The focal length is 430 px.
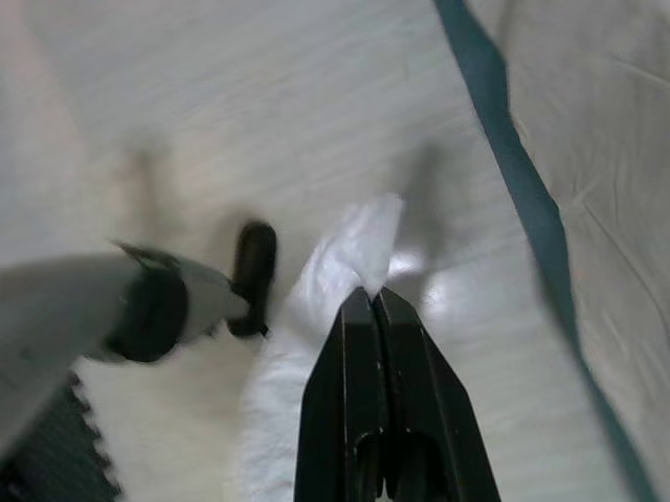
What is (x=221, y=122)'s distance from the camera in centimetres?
71.9

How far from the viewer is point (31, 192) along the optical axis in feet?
2.781

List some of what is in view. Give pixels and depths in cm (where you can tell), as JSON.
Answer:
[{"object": "crumpled white tissue", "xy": [345, 252], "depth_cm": 11.6}, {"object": "bed", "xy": [503, 114]}]

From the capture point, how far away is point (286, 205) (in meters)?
0.680

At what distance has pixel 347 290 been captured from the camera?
113 millimetres

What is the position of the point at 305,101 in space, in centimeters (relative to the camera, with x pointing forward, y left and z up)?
(67.5, 4.9, 22.9)

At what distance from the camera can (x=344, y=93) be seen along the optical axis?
0.658 m

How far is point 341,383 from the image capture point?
7.4 cm

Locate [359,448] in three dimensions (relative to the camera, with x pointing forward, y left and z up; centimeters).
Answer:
(6.4, -0.4, -3.1)

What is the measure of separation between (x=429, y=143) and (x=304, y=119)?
201mm

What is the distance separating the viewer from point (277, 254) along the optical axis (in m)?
0.684

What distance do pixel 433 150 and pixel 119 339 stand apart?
48.4 cm

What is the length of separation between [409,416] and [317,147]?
2.062 feet

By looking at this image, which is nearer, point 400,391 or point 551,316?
point 400,391

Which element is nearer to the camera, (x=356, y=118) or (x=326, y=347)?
(x=326, y=347)

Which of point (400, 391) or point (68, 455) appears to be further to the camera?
point (68, 455)

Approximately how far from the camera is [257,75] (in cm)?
70.0

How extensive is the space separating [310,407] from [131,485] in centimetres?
89.1
